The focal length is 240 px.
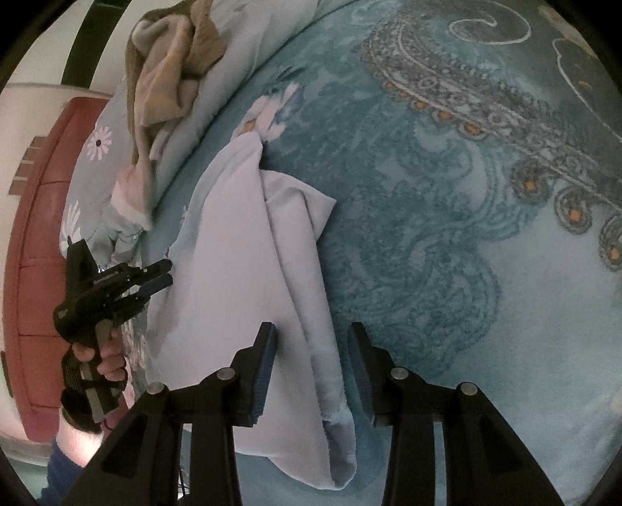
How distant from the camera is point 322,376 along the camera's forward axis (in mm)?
118

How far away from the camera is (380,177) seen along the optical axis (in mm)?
114

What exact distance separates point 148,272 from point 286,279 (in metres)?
0.22

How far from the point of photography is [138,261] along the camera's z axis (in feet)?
1.54

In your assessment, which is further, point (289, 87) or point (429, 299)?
point (289, 87)

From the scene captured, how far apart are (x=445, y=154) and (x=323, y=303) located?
0.324 ft

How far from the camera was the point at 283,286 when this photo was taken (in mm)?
136

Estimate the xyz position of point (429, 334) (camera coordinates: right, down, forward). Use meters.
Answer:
(0.053, 0.031, 0.092)

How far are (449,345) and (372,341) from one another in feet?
0.13

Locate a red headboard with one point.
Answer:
[43,234]

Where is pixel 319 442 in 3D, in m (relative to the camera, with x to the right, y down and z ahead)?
(0.005, 0.101, 0.108)

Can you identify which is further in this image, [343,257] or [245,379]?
[343,257]

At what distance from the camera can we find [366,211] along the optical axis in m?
0.12

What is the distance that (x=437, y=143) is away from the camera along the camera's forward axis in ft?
0.31

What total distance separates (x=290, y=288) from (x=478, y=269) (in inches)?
3.85

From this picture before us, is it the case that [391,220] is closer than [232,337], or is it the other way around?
[391,220]

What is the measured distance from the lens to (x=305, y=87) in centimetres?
15.7

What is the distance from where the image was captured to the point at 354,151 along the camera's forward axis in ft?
0.41
